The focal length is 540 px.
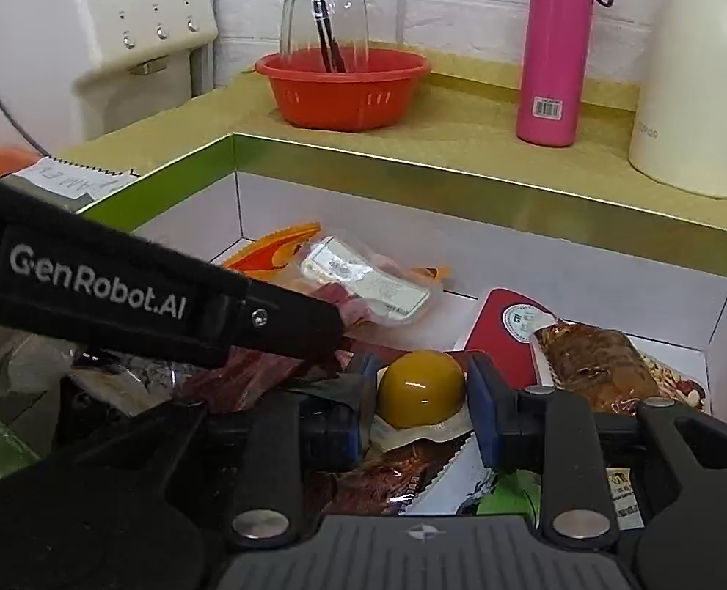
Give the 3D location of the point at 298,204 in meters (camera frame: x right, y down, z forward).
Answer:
(-0.037, -0.050, 0.303)

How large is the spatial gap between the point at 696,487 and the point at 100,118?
2.454 feet

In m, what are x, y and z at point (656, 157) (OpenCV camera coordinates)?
(0.268, -0.123, 0.441)

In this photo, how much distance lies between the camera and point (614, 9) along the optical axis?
478 mm

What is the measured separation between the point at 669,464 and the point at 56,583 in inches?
3.09

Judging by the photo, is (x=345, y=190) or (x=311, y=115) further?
(x=311, y=115)

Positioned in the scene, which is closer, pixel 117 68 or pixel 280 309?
pixel 280 309

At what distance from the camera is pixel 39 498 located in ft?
0.196

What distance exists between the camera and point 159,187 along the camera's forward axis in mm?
261

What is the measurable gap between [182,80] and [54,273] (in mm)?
772

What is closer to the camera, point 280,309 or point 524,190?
point 280,309

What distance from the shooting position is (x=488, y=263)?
26.8 cm

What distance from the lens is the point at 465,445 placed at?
12.8 cm

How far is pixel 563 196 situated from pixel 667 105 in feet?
0.929

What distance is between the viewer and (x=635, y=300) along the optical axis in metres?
0.242

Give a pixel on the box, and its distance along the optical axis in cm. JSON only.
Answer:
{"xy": [497, 188], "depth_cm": 24.7}

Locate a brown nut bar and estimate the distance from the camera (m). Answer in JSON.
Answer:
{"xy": [599, 360], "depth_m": 0.158}

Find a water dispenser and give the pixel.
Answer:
(86, 12)

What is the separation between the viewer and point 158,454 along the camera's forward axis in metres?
0.077

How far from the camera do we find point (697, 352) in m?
0.238
